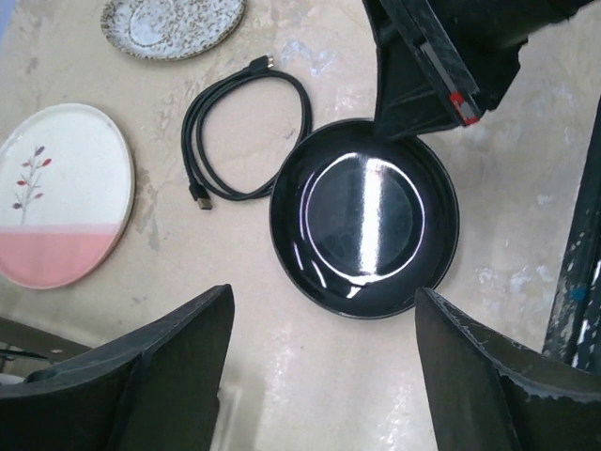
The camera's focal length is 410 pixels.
- Which one is farther, camera-wise: the surface at (510, 230) or the surface at (130, 296)? Reply in plain English.
- Looks like the surface at (130, 296).
- Taking the surface at (517, 408) as the closer one, how much farther is the surface at (161, 268)? Reply in plain English.
- 36.5 cm, approximately.
- What's the range from the camera to the surface at (296, 222)? Reply in plain English.
- Roughly 32.1 cm.
- How distant is the surface at (161, 268) from the surface at (202, 405)? Reply in plain English.
- Roughly 32.6 cm in a straight line.
- Which one is closer up, the surface at (32, 124) or the surface at (202, 405)? Reply in plain English.
- Going with the surface at (202, 405).
- Judging from the image, how far is the surface at (32, 124) from the surface at (130, 296)? Reply in plain English.
- It comes to 25.1 cm.
